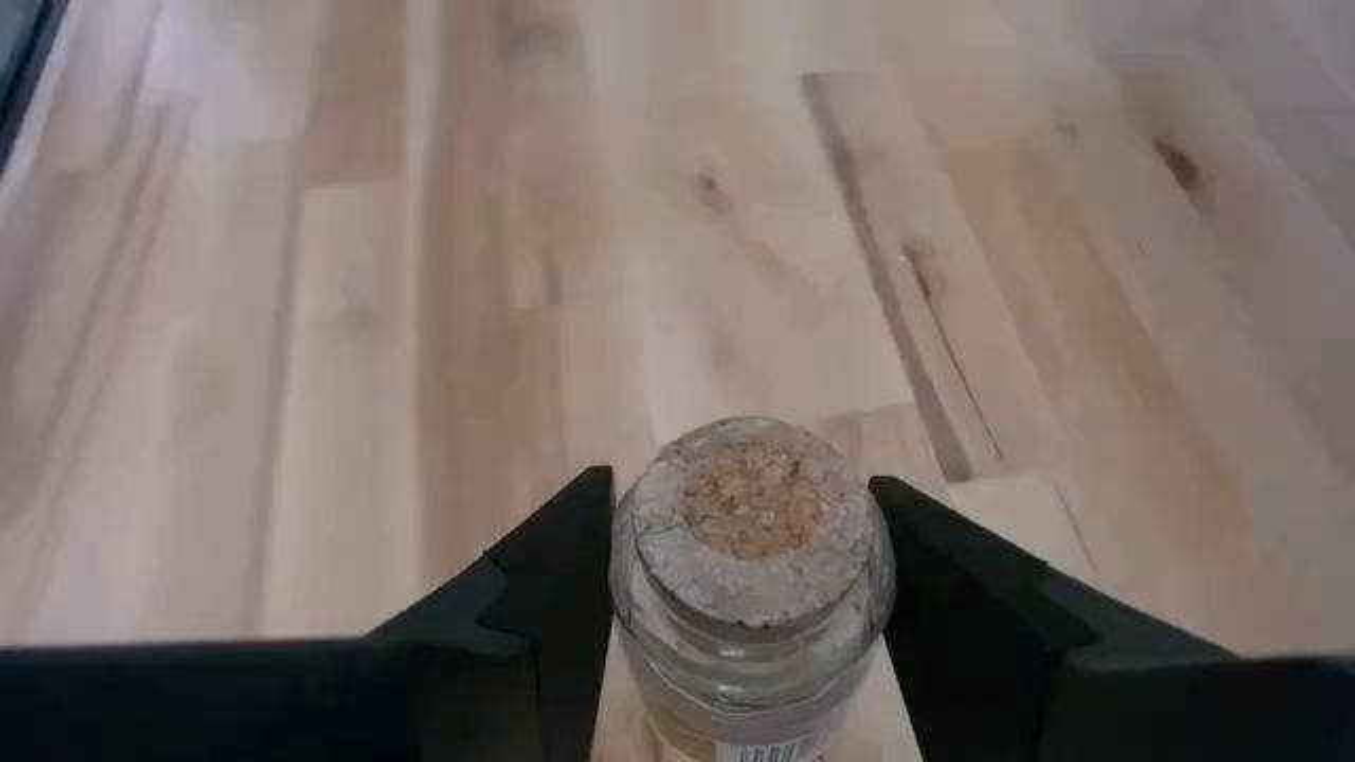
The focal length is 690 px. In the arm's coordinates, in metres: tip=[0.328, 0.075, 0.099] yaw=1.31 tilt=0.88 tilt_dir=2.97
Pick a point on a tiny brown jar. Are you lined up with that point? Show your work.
Tiny brown jar: pixel (750, 555)
Spot straight below the gripper: (748, 503)
Gap right in the picture ≈ 0.000 m
Gap up in the picture ≈ -0.015 m
Picture right, in the arm's axes = (cos(yaw), sin(yaw)) = (cos(1.31), sin(1.31)) = (0.258, 0.966)
Picture up, in the arm's axes = (-sin(yaw), cos(yaw)) = (-0.966, 0.258)
Move = gap right · picture right + gap up · picture up = 0.000 · (0.258, 0.966) + (-0.015) · (-0.966, 0.258) = (0.014, -0.004) m
New position = tip + move = (0.328, 0.075) + (0.014, -0.004) = (0.342, 0.071) m
Distance to move = √(0.014² + (-0.004)²) = 0.015 m
Lined up (within 0.02 m)? 0.015 < 0.02, so yes
